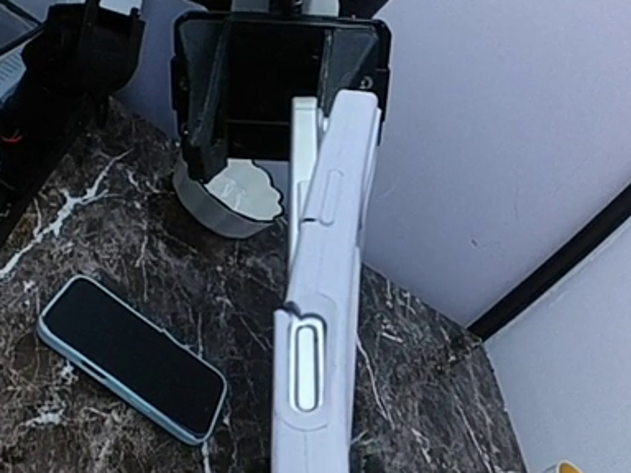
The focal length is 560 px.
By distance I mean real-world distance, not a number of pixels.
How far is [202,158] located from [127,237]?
34.1 centimetres

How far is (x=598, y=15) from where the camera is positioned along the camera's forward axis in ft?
2.201

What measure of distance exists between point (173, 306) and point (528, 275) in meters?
0.661

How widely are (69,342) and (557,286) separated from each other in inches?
30.89

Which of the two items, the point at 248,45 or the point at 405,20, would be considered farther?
the point at 405,20

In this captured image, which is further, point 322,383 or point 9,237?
point 9,237

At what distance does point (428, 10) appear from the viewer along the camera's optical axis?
0.662m

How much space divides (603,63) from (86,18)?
0.681 m

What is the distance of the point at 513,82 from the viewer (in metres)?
0.725

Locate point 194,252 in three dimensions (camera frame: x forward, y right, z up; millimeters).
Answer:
(559, -122, -16)

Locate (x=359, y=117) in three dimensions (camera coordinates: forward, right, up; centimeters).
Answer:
(13.3, 1.1, 2.9)

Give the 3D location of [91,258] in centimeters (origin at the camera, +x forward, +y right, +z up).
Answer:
(45.0, -18.9, -2.1)

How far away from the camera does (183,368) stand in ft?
1.388

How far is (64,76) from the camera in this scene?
1.381ft

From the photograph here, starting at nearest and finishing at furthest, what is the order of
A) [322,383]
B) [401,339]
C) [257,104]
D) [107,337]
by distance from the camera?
[322,383]
[257,104]
[107,337]
[401,339]

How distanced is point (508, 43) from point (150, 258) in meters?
0.530

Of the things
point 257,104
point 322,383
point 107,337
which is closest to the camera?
point 322,383

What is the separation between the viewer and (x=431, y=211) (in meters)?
0.835

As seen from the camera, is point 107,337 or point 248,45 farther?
point 107,337

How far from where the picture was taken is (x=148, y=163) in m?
0.606

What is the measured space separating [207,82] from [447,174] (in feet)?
2.119

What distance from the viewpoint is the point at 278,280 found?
63.1 centimetres

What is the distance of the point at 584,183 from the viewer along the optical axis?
2.714ft
